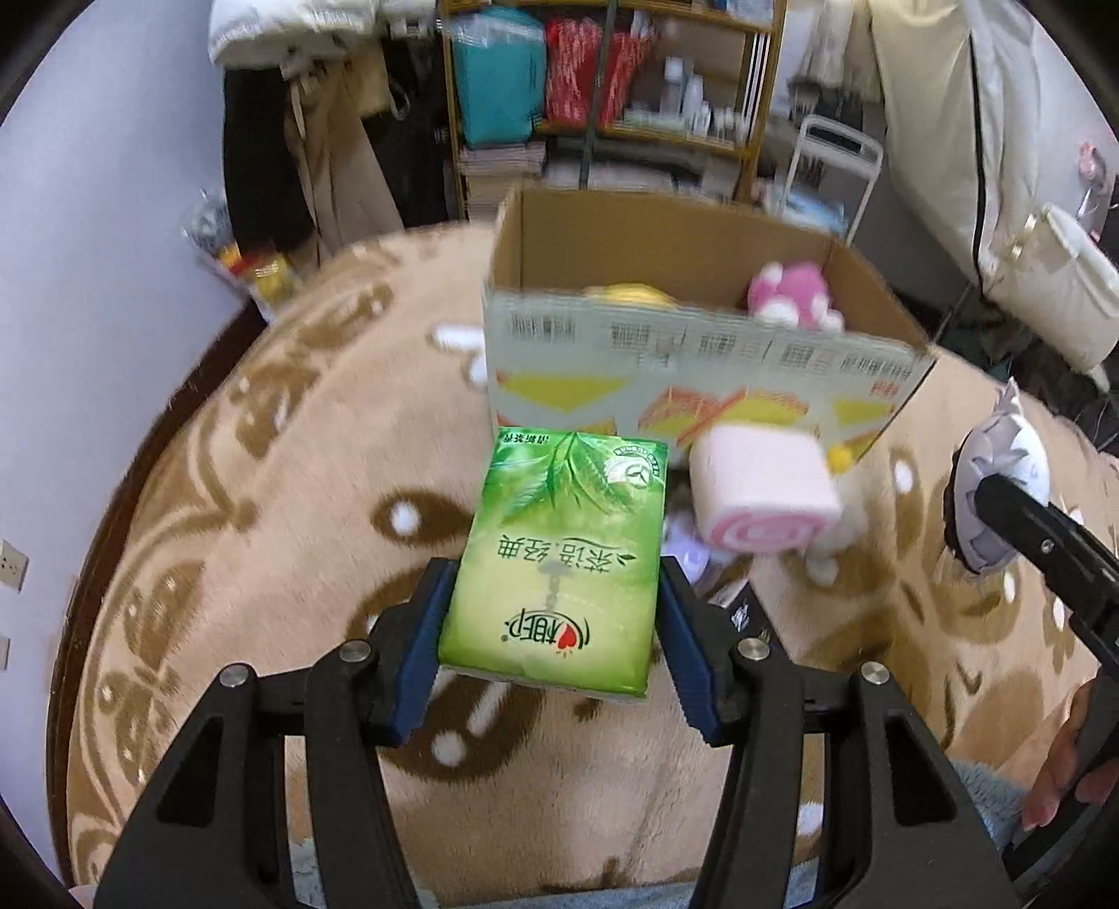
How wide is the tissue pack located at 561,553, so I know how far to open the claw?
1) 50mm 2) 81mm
1)
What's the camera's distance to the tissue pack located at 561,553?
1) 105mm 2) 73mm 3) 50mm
1)
